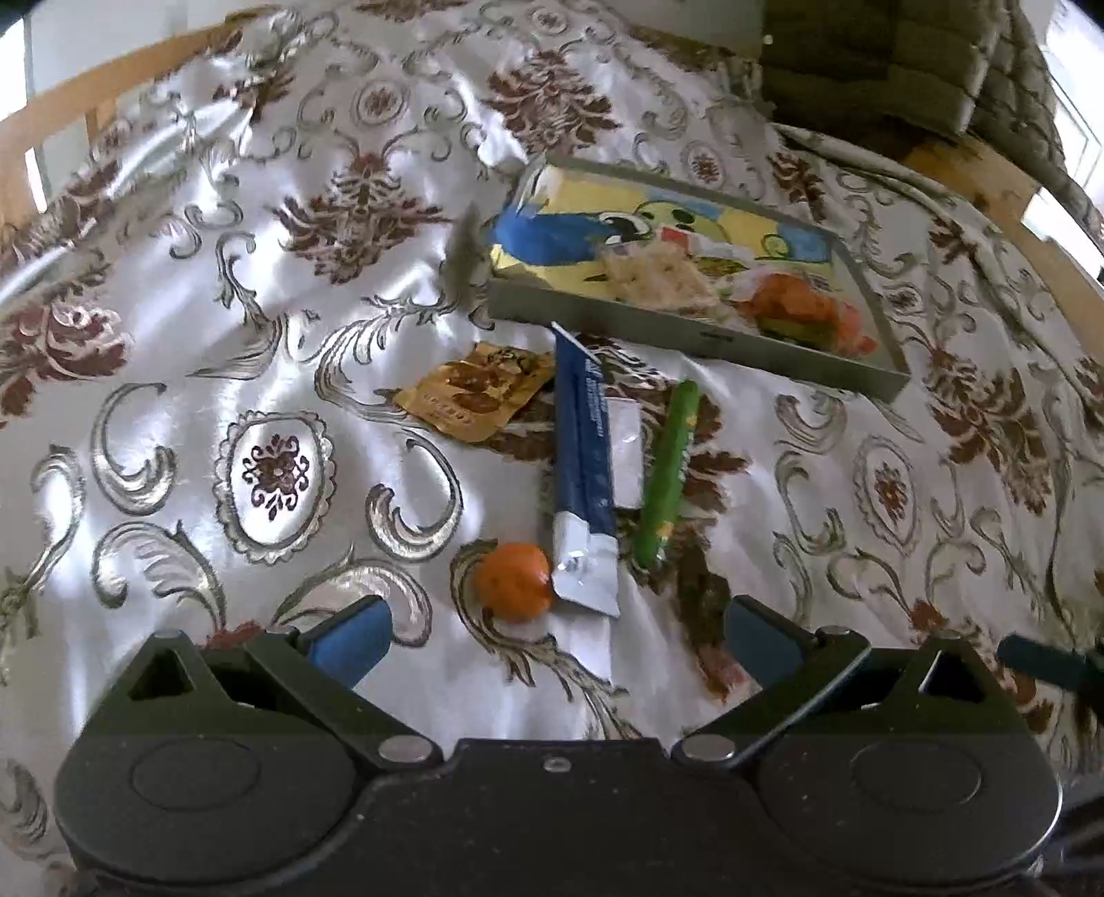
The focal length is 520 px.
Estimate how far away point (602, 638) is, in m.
0.227
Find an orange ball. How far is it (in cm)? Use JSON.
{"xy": [511, 577], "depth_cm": 21.3}
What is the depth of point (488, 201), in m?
0.437
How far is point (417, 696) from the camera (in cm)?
18.1
